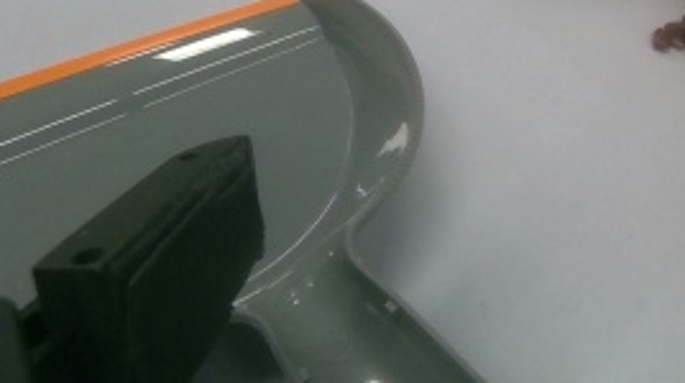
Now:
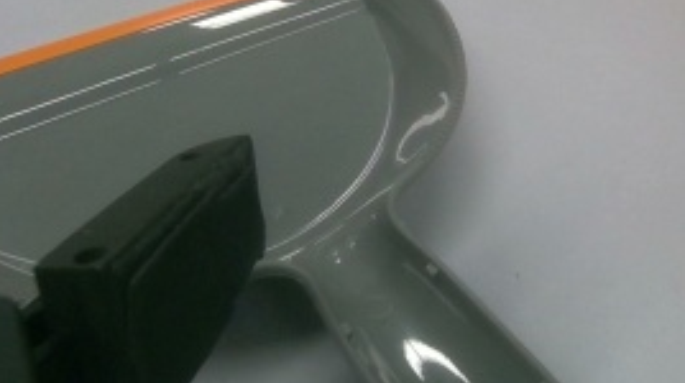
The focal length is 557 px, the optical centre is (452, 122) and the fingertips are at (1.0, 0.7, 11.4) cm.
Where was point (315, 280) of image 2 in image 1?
[270, 324]
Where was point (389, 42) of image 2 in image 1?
[348, 71]
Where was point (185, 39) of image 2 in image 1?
[148, 72]
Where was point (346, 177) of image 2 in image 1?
[307, 213]
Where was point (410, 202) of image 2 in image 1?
[368, 238]
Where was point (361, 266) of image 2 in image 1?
[319, 307]
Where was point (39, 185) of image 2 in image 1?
out of view
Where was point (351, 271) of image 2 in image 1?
[309, 313]
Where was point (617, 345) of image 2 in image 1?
[585, 372]
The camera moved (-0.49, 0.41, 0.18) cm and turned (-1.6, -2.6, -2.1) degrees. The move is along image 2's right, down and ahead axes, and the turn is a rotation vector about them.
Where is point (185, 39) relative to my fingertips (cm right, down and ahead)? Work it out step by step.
Same point in image 1: (148, 72)
Lens distortion: small
Without the rotation = (148, 72) rotated by (1.6, 2.6, 2.1) degrees = (181, 47)
Parallax in y = 47 − 39 = 8 px, too small to triangulate
Depth by eye ≈ 21.4 cm
Right of the camera = (x − centre x) × depth / focal length = (185 − 452) × 21.4 / 557 = -10.3 cm
Down from the camera = (y − centre y) × depth / focal length = (39 − 122) × 21.4 / 557 = -3.2 cm
Offset = (right, down, depth) − fingertips = (-10.3, -3.2, 21.4) − (1.0, 0.7, 11.4) = (-11.3, -3.9, 10.0) cm
Between the fingers? no
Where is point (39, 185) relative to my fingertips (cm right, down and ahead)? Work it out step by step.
Same point in image 1: out of view, so can't triangulate
Depth by eye ≈ 16.6 cm
Right of the camera ≈ -12.5 cm
Down from the camera ≈ 1.9 cm
Offset = (right, down, depth) − fingertips = (-12.5, 1.9, 16.6) − (1.0, 0.7, 11.4) = (-13.5, 1.2, 5.2) cm
Between the fingers? no
